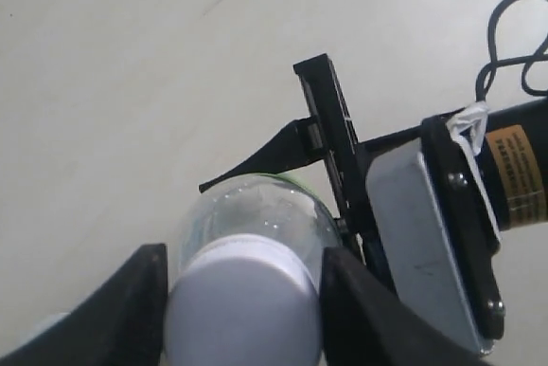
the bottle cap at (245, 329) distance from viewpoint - 84 millimeters.
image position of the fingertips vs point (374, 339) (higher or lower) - Higher.
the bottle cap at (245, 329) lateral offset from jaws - Left by 1 millimeter.
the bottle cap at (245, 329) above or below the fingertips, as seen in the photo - Below.
